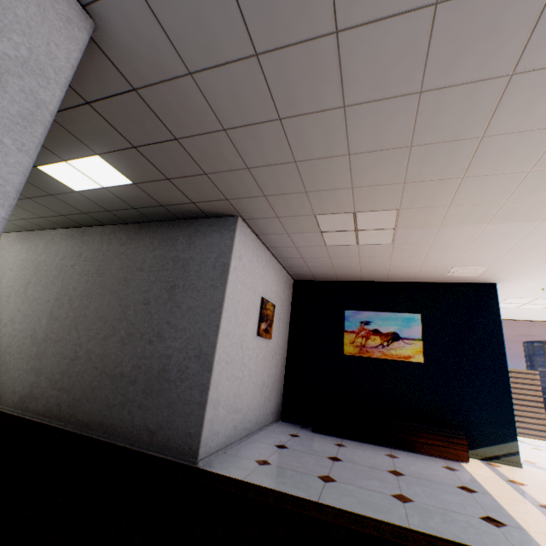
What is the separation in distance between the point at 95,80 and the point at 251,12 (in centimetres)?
131

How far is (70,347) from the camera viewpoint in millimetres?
4000

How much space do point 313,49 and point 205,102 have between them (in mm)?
895

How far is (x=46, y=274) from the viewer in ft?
15.5

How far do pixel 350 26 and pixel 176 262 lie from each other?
320 centimetres

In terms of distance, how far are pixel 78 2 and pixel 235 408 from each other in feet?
13.4

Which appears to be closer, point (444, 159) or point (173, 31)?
point (173, 31)

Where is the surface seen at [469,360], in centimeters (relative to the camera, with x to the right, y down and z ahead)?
(352, 157, 489)

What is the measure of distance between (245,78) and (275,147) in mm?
657

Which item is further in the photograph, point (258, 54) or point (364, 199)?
point (364, 199)

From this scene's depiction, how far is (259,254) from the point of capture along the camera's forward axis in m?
4.50

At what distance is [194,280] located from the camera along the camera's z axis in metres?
3.68

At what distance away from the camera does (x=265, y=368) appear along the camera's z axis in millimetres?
4789

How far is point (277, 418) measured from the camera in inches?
213

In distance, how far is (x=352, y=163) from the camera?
2562 millimetres

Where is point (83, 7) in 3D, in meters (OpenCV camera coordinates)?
(-1.11, -1.55, 1.59)

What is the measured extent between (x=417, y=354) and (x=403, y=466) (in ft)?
6.74

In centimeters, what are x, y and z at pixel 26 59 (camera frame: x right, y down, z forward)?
(-121, -105, 134)

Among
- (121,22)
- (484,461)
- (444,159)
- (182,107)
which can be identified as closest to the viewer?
(121,22)

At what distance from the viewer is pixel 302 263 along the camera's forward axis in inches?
209

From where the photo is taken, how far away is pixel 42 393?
3.89 m

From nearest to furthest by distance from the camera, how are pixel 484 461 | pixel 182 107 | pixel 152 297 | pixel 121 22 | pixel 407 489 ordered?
pixel 121 22 < pixel 182 107 < pixel 407 489 < pixel 152 297 < pixel 484 461

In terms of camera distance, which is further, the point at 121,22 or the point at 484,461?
the point at 484,461
